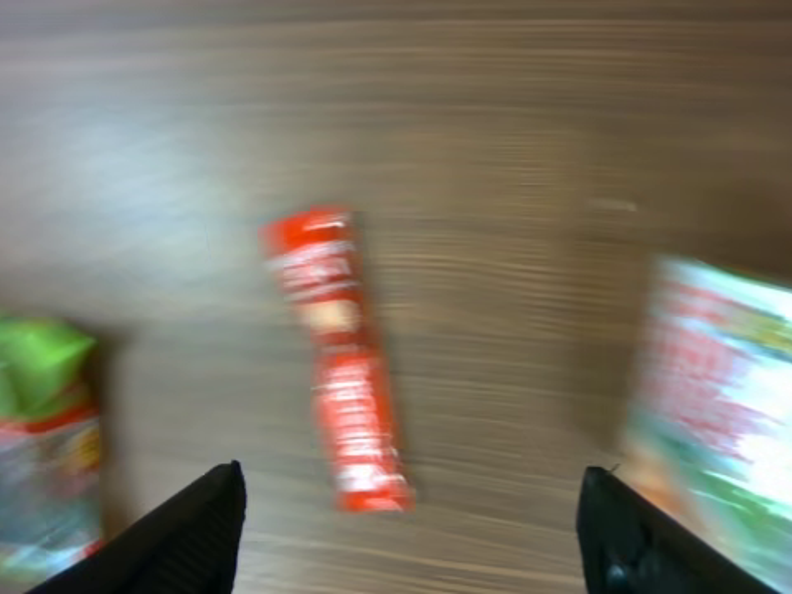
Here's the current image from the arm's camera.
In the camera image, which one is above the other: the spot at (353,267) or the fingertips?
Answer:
the spot at (353,267)
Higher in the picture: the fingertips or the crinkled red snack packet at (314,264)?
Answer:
the crinkled red snack packet at (314,264)
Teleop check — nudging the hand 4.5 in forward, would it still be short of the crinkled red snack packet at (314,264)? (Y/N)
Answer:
Y
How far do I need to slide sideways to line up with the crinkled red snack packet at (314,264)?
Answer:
0.051 m to the left
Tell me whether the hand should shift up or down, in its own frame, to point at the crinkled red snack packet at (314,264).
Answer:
down
